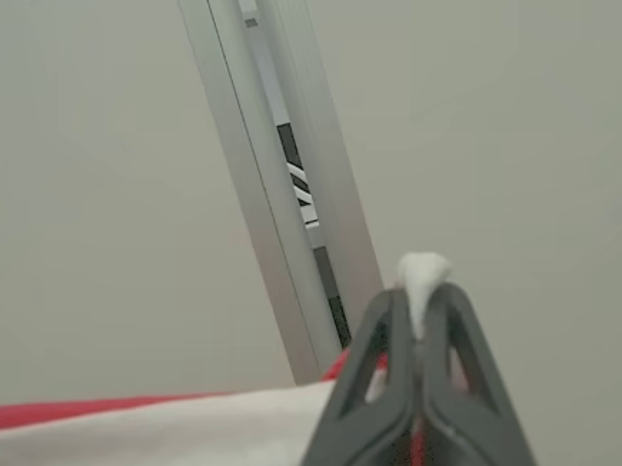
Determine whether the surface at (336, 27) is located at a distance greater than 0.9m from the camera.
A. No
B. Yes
A
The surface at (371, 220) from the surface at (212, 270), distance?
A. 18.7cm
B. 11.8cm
B
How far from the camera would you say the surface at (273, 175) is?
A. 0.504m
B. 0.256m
A
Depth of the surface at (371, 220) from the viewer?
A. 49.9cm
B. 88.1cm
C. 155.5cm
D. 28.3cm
A
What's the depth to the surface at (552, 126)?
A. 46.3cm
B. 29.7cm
A
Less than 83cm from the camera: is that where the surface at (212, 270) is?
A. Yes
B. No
A
